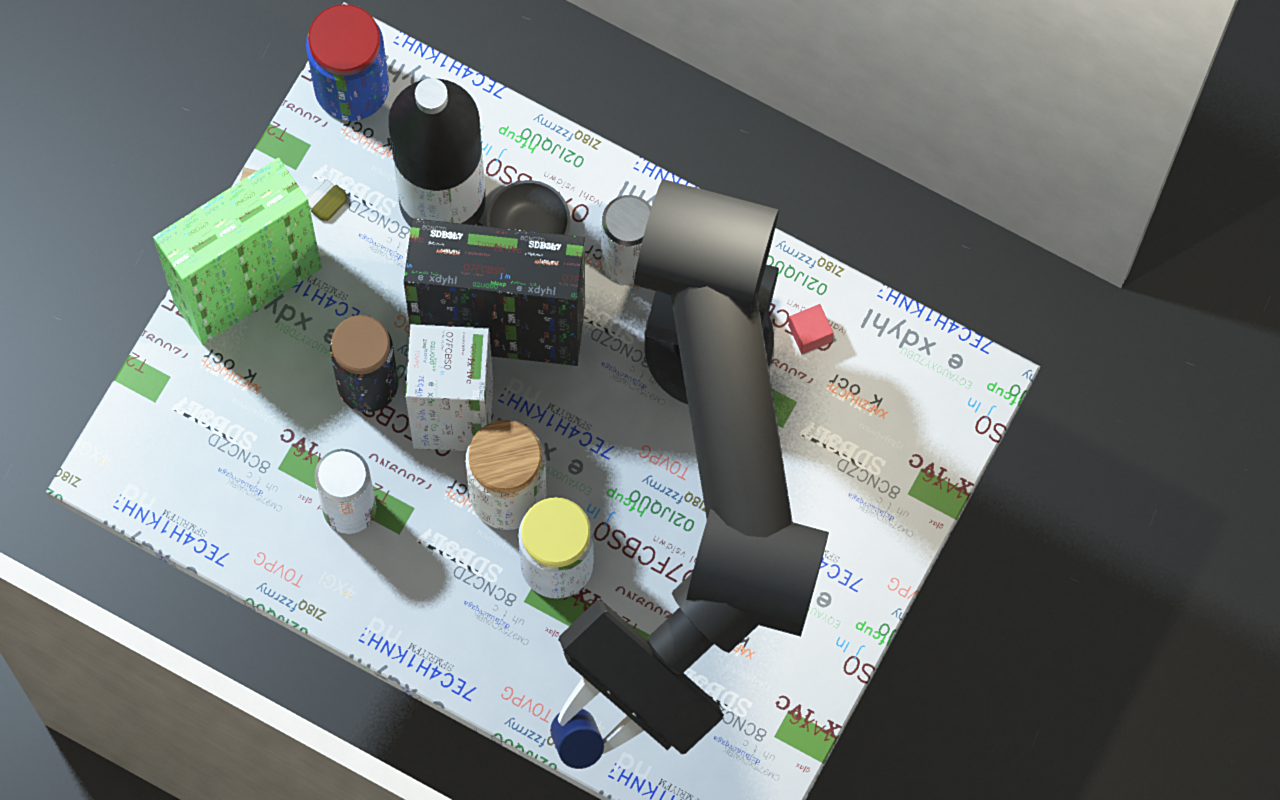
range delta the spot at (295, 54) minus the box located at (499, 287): 0.94m
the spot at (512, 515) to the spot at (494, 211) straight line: 0.33m
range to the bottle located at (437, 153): 4.07m
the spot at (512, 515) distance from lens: 4.16m
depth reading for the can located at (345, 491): 4.09m
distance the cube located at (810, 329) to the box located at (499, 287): 0.36m
